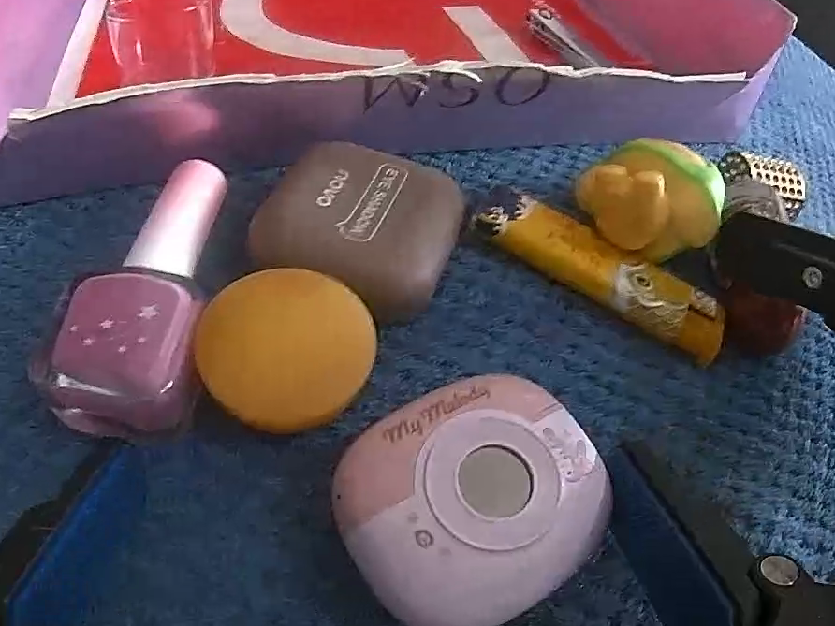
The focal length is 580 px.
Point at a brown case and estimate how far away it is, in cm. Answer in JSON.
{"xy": [357, 225], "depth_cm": 13.5}
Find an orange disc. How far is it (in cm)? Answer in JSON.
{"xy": [286, 361], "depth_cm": 11.1}
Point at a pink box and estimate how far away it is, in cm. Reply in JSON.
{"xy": [282, 118], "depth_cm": 14.9}
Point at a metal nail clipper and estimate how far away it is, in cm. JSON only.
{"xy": [563, 34], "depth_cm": 23.3}
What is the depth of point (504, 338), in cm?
13.9
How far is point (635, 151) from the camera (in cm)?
14.6
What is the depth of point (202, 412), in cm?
11.9
